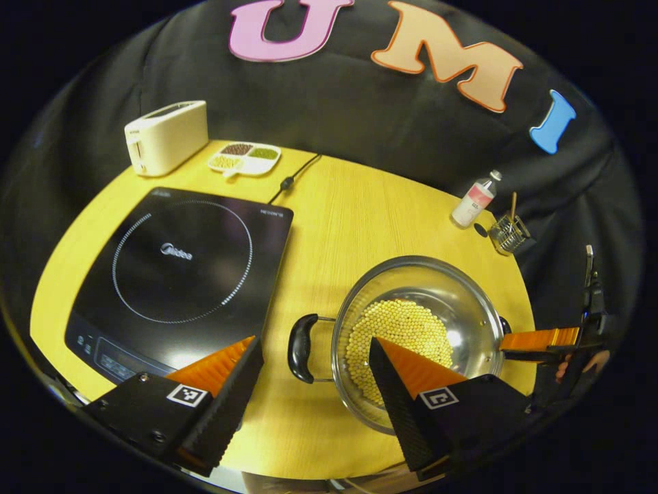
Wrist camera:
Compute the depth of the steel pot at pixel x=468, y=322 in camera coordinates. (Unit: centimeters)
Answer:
Maybe 25.7 centimeters.
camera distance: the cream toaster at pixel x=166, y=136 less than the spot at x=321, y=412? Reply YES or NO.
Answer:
NO
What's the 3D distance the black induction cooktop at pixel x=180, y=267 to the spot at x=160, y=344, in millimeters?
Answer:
Looks like 105 millimeters.
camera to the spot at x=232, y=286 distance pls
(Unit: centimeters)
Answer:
That's 21.8 centimeters.
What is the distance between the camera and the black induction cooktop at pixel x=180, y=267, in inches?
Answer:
About 8.3 inches from the camera.
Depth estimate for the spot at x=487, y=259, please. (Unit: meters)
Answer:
It's 0.433 meters away.
